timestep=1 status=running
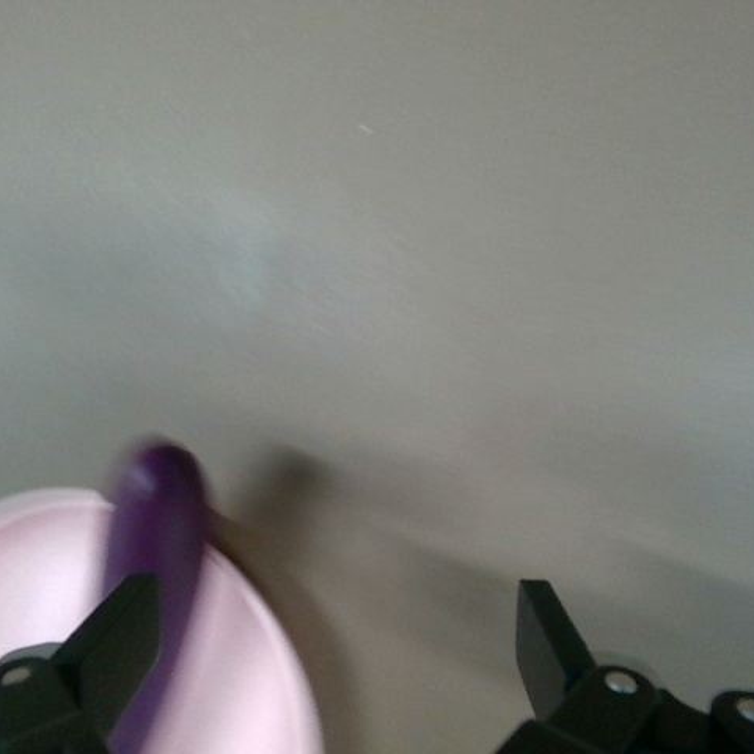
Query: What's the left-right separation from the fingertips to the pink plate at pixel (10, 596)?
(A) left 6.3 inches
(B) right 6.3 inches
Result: A
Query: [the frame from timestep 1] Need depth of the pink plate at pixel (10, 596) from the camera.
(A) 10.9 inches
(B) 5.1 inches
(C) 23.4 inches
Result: A
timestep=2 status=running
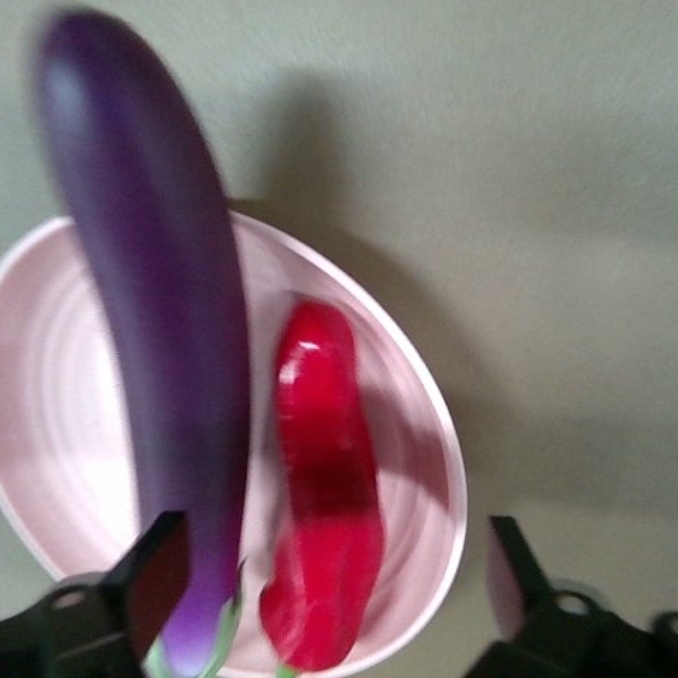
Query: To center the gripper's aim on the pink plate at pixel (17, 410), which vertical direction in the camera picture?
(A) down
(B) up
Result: B
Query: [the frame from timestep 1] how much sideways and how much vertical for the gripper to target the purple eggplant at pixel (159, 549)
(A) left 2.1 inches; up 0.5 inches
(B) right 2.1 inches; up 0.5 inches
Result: A
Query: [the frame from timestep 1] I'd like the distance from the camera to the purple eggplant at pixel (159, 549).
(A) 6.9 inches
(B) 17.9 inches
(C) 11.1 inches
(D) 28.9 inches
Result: A
